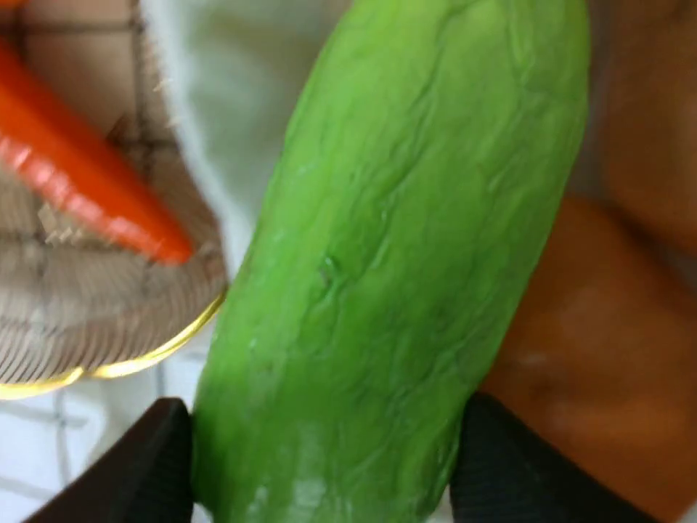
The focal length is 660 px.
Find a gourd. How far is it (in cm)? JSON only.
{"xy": [401, 276], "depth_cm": 8.8}
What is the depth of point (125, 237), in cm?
21.6
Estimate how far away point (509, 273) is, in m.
0.093
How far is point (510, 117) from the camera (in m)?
0.086
